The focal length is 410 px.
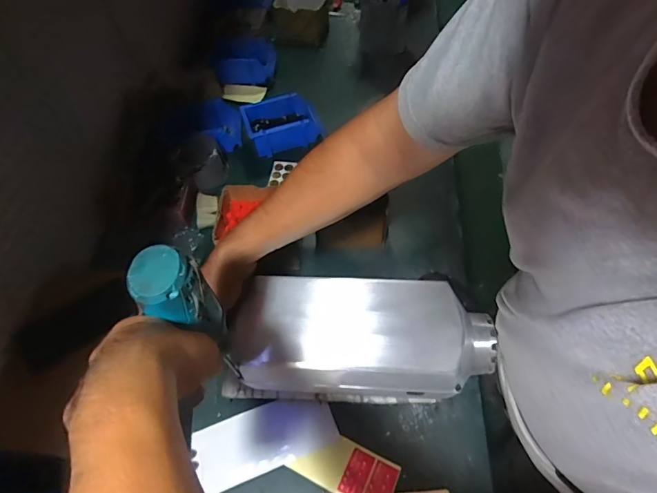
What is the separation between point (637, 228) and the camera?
0.189 m

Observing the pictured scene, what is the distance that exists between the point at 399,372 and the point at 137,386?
14.46 inches

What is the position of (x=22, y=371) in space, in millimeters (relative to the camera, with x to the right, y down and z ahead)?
(-492, 201, 660)

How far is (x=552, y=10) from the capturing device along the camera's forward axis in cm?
22.6

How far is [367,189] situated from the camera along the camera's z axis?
438mm

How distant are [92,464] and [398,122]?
348 millimetres

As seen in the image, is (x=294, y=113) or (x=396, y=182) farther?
(x=294, y=113)

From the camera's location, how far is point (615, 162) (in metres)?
0.195

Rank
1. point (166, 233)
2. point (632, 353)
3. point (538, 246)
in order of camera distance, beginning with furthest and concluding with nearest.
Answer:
point (166, 233) → point (538, 246) → point (632, 353)

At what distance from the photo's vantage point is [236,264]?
0.511m

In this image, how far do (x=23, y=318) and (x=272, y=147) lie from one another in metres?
0.587

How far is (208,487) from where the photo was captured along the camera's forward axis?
60.3 centimetres

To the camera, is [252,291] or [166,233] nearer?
[252,291]

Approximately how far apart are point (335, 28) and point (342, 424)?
3.953ft

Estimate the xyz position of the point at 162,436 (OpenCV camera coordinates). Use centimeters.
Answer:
(-7.3, 8.4, 18.0)

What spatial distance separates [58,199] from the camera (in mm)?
767

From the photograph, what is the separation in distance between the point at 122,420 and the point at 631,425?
24.7 centimetres

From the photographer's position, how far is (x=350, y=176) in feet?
1.403

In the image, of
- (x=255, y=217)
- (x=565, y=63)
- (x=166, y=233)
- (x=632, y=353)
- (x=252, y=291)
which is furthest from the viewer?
(x=166, y=233)

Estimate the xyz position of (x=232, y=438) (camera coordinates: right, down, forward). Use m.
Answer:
(-0.151, 0.301, 0.644)

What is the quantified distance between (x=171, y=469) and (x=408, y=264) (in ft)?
2.188

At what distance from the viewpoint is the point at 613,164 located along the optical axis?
19.5 centimetres

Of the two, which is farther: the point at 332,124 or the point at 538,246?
the point at 332,124
